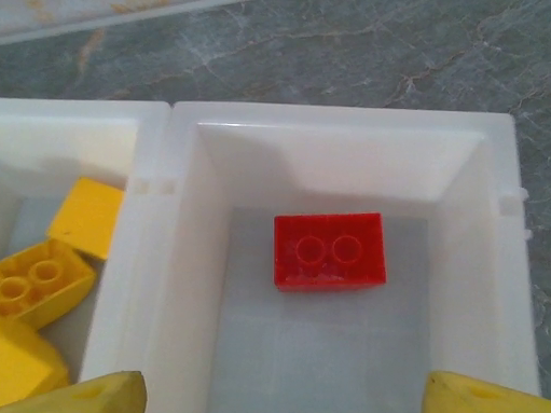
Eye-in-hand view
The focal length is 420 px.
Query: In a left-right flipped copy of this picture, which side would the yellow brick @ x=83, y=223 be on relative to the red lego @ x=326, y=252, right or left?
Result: right
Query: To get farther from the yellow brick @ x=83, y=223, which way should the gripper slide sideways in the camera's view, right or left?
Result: right
